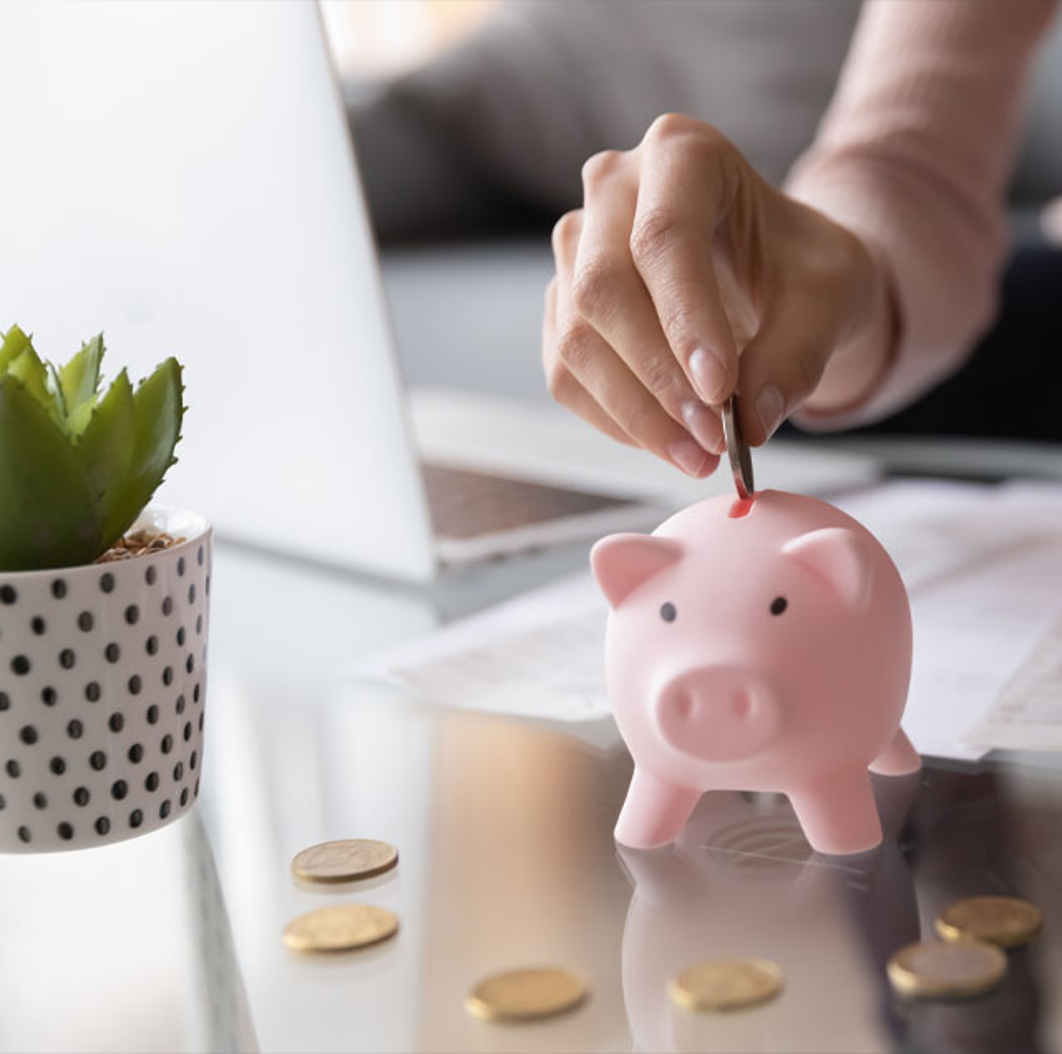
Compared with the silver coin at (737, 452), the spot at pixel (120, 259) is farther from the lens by 18 cm.
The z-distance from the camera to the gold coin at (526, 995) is 44 cm.
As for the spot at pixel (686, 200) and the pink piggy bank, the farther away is the spot at pixel (686, 200).
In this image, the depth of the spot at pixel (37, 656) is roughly 49 cm.
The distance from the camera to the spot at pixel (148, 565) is 50 cm.
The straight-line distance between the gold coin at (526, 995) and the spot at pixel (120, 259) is 34 cm.
